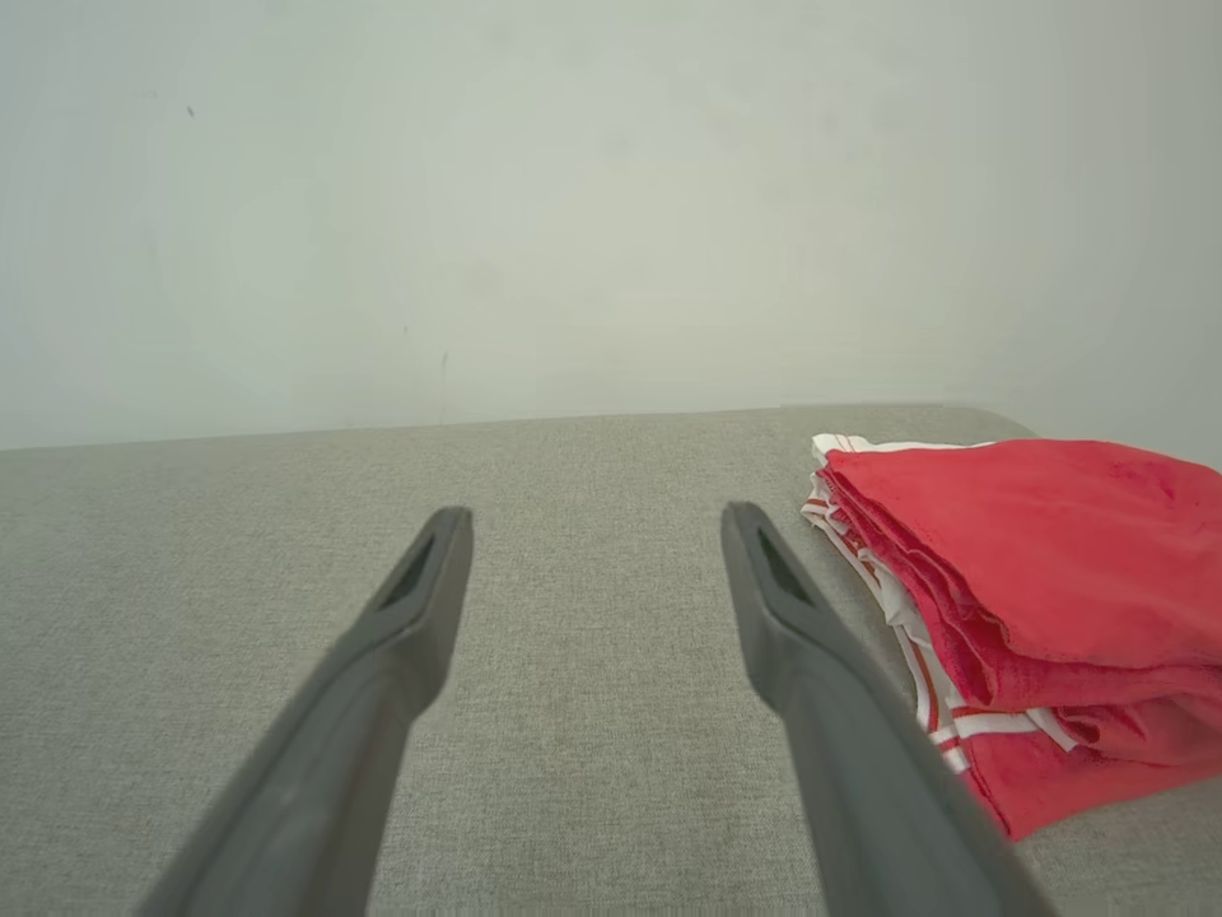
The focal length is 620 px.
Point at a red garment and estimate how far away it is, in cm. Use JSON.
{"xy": [1090, 562], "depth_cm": 22.9}
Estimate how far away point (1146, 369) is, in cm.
67.7
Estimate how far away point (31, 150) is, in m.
0.542
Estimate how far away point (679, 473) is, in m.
0.405
